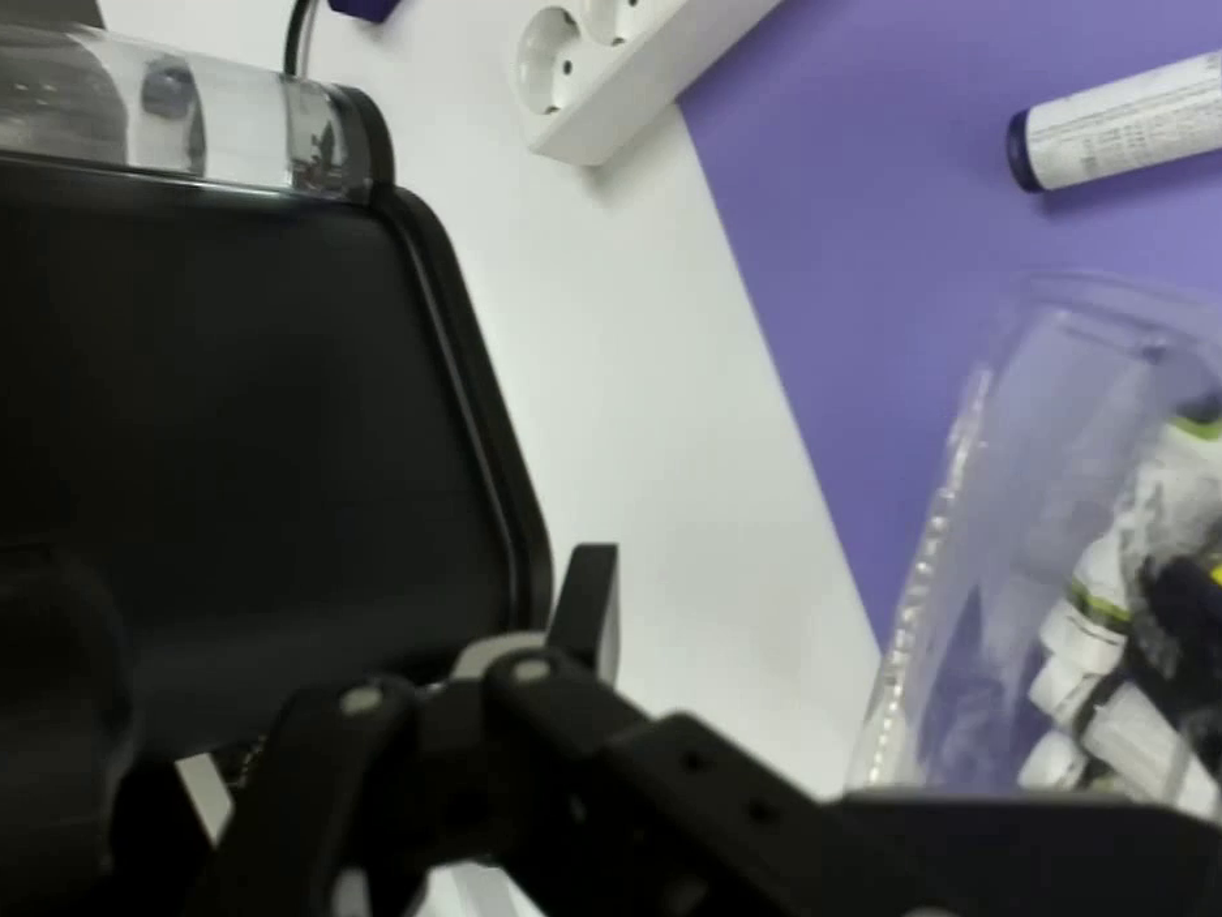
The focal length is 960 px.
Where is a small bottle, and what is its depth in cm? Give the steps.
Pixel: (1197, 106)
Opposite edges: (1162, 67), (1187, 154)
Size in the image = sqrt((1187 - 1162)^2 + (154 - 67)^2) = 91 px
Actual size ≈ 2.3 cm
Distance from the camera = focal length * actual size / size in the image = 960 * 2.3 / 91 = 24.3 cm
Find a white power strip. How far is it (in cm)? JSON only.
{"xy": [607, 54], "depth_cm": 35.3}
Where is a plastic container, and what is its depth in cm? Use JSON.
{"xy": [1110, 350], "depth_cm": 27.9}
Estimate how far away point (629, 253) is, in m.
0.409
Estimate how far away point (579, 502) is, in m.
0.446
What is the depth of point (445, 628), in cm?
44.9
